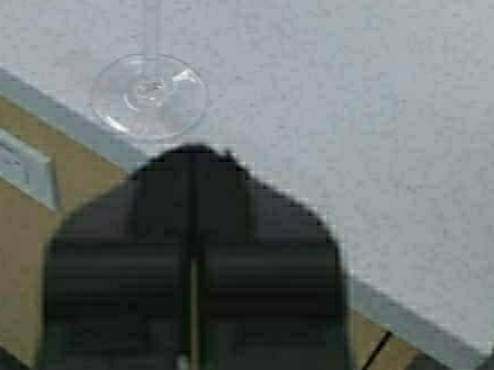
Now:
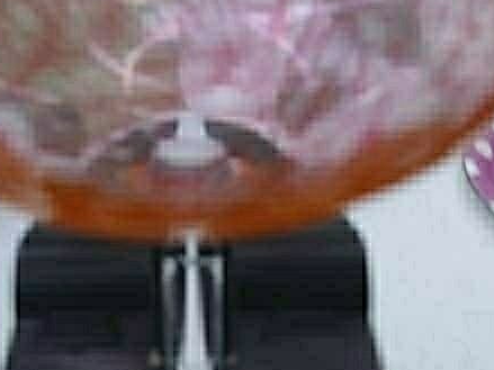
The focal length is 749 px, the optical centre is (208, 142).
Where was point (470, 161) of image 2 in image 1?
out of view
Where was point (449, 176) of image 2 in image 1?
out of view
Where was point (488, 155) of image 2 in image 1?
out of view
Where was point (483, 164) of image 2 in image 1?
out of view
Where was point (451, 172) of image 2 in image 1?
out of view
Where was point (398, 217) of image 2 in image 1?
out of view
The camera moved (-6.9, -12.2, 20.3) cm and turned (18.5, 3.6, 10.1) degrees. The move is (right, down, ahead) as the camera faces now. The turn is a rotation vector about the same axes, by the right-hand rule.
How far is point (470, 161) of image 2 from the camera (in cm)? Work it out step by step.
Same point in image 1: out of view, so can't triangulate
Estimated depth ≈ 55.8 cm
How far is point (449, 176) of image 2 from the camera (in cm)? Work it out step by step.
Same point in image 1: out of view, so can't triangulate
Estimated depth ≈ 56.1 cm
